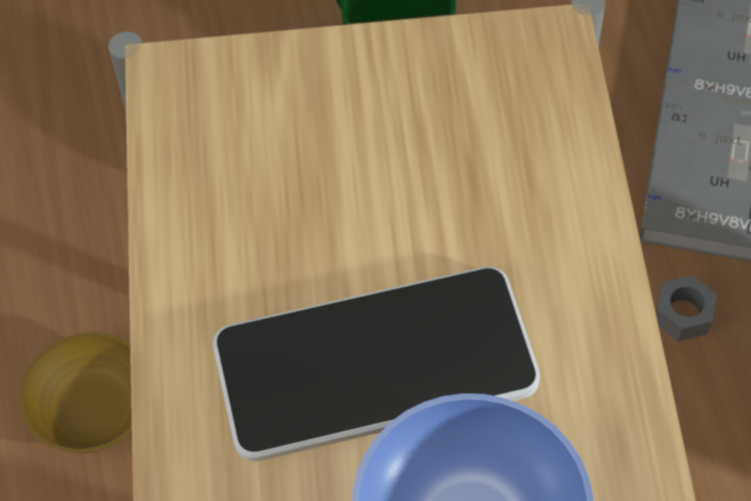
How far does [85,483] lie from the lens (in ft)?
3.451

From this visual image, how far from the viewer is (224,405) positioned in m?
0.739

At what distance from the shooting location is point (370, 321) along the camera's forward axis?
2.466ft

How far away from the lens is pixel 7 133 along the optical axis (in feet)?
3.943

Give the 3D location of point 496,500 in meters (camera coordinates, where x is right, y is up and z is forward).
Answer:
(0.056, -0.115, 0.708)

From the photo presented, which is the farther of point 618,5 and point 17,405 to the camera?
point 618,5

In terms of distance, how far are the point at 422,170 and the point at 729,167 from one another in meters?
0.418

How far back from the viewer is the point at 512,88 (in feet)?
2.727

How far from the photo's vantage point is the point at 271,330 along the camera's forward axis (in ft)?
2.461

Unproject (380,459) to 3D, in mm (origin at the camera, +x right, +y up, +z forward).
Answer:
(2, -95, 700)

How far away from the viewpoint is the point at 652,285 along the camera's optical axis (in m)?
1.121

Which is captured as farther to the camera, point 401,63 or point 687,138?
point 687,138

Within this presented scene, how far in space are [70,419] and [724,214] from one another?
493 millimetres

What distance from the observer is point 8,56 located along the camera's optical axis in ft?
4.069

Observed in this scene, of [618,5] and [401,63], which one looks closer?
[401,63]

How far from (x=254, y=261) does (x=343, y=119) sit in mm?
98

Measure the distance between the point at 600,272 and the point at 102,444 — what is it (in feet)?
1.400

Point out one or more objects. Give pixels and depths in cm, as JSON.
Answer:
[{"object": "bowl", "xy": [80, 393], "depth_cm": 108.2}, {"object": "phone", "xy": [370, 361], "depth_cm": 74.1}]
